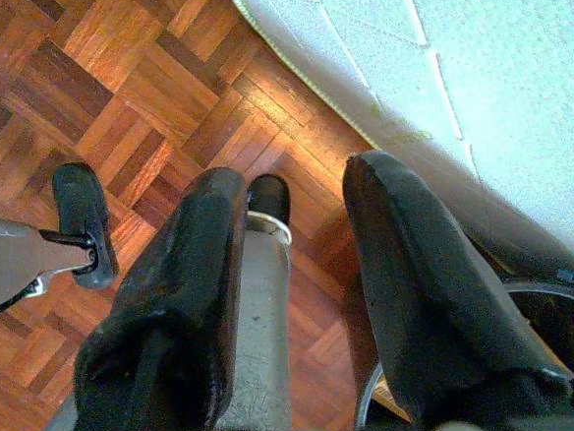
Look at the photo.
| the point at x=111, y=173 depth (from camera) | 670 mm |
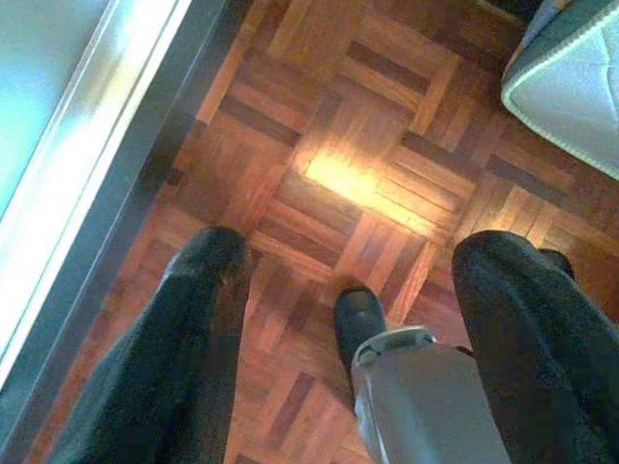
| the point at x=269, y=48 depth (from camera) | 637 mm |
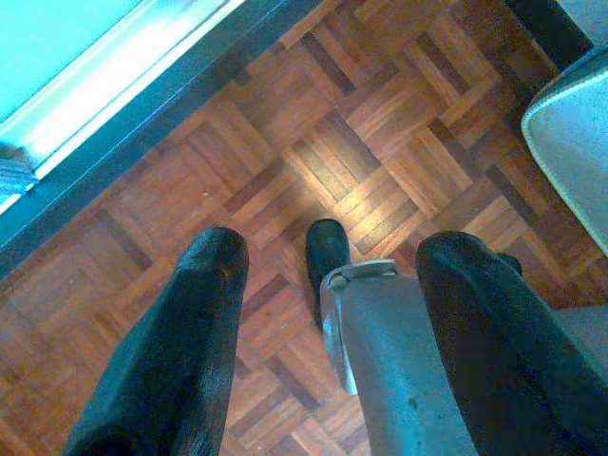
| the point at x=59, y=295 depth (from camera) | 635 mm |
